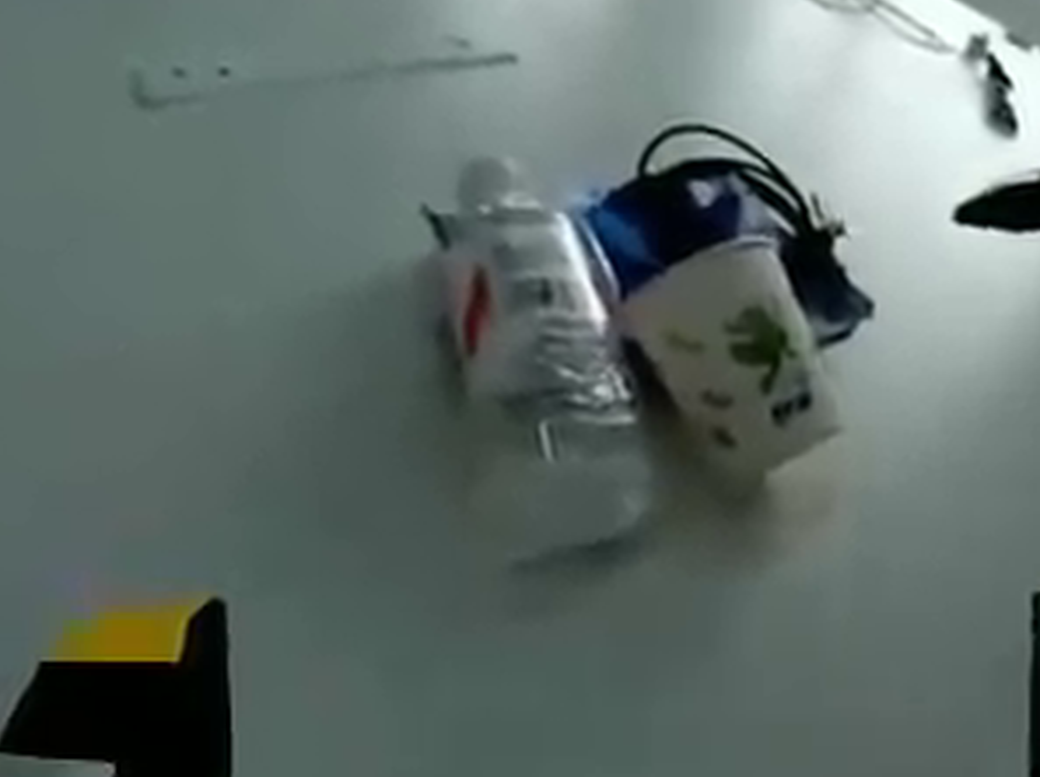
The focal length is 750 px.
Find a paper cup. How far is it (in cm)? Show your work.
Location: (723, 330)
Opposite edges: (684, 260), (793, 456)
Span in the image = sqrt((793 - 684)^2 + (456 - 260)^2) = 224 px
True span ≈ 8.1 cm
Depth = focal length * true span / span in the image = 750 * 8.1 / 224 = 27.1 cm
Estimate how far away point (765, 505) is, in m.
0.29
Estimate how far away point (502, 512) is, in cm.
25.4
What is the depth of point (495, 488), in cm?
25.3
